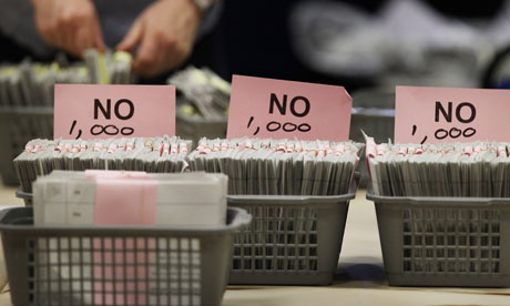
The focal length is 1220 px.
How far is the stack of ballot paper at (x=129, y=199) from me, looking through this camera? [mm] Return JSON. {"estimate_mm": 1571}
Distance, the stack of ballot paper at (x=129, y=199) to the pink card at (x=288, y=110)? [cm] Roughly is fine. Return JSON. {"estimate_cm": 47}
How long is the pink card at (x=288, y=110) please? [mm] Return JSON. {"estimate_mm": 192}
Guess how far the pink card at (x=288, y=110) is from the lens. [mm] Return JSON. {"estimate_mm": 1965}
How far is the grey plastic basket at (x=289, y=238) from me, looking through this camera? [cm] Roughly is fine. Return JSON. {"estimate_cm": 182}
